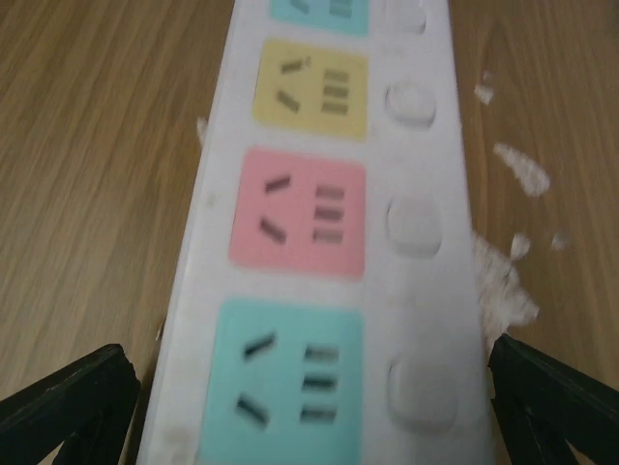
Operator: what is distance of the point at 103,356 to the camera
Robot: Maybe 8.5 centimeters.
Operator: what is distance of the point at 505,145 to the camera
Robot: Maybe 16.0 centimeters.
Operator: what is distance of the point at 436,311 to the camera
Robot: Maybe 9.2 centimeters.
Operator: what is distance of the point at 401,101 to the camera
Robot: Maybe 11.7 centimeters.
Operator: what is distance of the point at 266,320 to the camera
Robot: Maybe 8.6 centimeters.
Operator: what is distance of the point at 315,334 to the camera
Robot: Maybe 8.6 centimeters.
